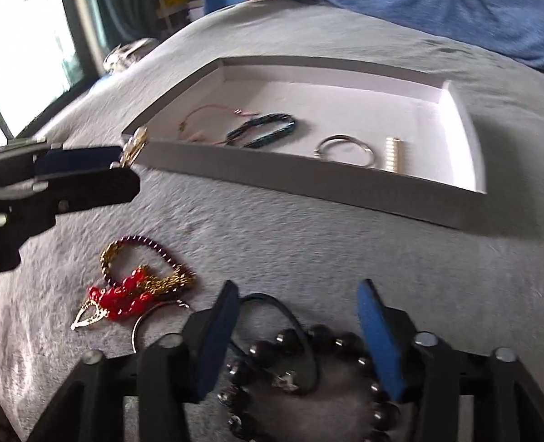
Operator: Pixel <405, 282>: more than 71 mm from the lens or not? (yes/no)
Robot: yes
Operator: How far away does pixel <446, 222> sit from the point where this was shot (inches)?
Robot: 6.3
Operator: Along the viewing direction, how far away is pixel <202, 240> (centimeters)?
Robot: 18.1
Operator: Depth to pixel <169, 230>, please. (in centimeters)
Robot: 19.0
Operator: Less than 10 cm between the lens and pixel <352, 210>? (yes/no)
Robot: no
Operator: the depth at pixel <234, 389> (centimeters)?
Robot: 11.5
